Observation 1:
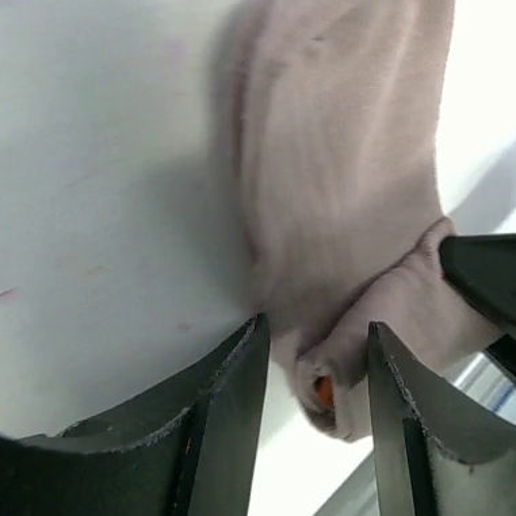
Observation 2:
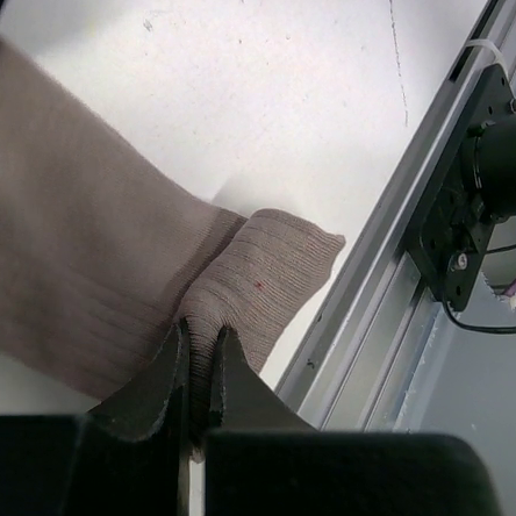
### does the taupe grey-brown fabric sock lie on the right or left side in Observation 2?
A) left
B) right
A)

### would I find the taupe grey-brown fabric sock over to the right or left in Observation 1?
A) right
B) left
A)

